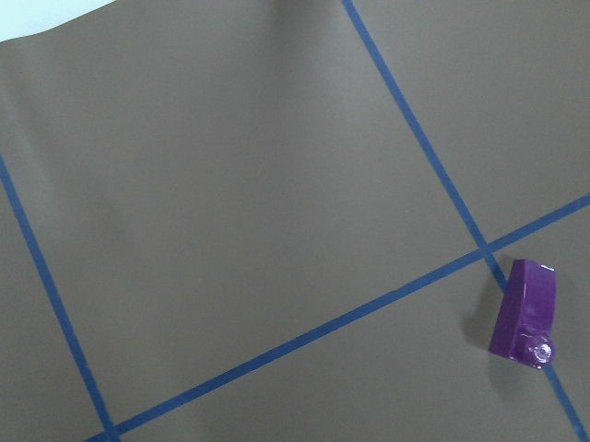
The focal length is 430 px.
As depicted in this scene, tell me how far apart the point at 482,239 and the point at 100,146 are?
1.295ft

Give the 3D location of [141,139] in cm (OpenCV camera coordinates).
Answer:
(-15.6, -8.5, 43.5)

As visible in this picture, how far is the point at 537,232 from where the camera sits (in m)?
0.43

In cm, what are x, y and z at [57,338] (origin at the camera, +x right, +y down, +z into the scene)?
(-22.8, 11.1, 41.1)

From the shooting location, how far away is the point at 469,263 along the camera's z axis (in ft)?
1.38

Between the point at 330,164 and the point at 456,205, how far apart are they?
0.13m

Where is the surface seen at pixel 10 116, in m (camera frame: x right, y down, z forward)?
(-0.292, -0.110, 0.438)

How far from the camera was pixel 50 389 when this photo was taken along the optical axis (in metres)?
0.41

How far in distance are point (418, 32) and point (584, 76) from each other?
181 mm

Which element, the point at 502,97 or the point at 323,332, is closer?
the point at 323,332

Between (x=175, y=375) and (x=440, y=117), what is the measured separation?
36.6 centimetres

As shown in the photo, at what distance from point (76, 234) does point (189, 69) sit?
0.20 m

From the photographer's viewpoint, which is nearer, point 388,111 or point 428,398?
point 428,398

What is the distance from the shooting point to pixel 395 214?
16.83 inches

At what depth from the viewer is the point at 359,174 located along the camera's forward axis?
0.43 meters

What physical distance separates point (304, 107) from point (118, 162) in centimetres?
19.7

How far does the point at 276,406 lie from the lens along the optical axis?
0.41 meters

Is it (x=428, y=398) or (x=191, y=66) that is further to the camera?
(x=191, y=66)

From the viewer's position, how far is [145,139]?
1.429 ft

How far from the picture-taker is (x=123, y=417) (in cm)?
40.3

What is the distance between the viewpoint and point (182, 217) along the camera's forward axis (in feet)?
1.40
